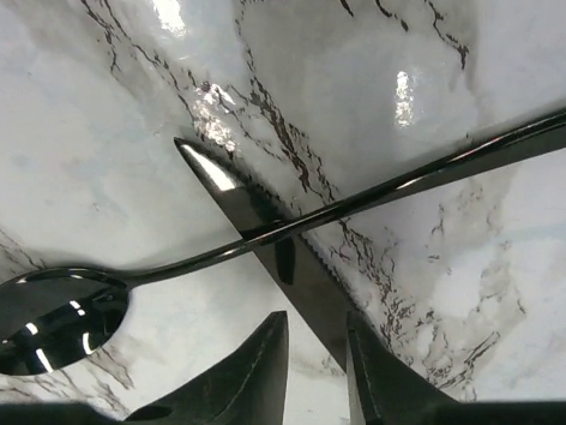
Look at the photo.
Operator: From where this photo was taken, how far away is the slim matte black serrated knife seen at 293,264 (cm)? Leave out the unit.
Robot: 15.3
Operator: Find the left/right offset of the slim matte black serrated knife seen at 293,264 relative to the tips of the gripper. In cm, please. Leave out the unit. Use signs: + is right.
Robot: -0.7
Operator: How far does the dark serrated blade seen at 314,291 lie from the point of view of this shot (cm)? Leave out the unit.
Robot: 16.0
